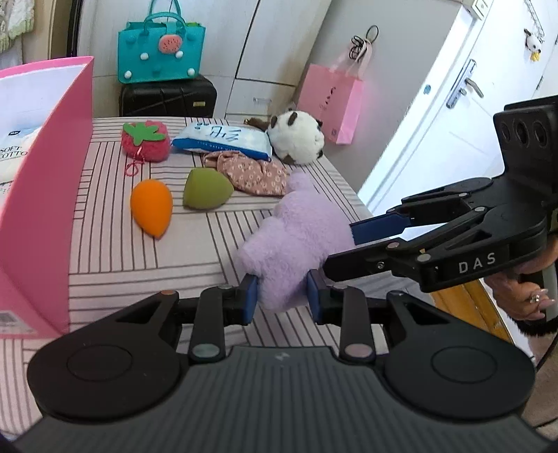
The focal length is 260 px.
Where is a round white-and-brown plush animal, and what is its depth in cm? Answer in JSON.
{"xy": [296, 138], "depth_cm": 32.3}
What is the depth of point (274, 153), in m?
0.366
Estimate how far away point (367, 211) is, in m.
0.345
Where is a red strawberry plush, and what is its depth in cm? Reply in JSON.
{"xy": [146, 139], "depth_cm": 24.5}
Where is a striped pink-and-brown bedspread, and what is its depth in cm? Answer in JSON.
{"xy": [140, 251], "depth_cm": 18.9}
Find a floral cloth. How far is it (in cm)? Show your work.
Position in the image: (251, 173)
Edges: (240, 191), (249, 157)
Apparent size = √((249 − 240)² + (191 − 157)²) = 35 px
Real size ≈ 4.0 cm
Depth = focal length × real size ÷ apparent size = 260 × 4.0 ÷ 35 = 29.7 cm
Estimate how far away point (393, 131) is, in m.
0.763
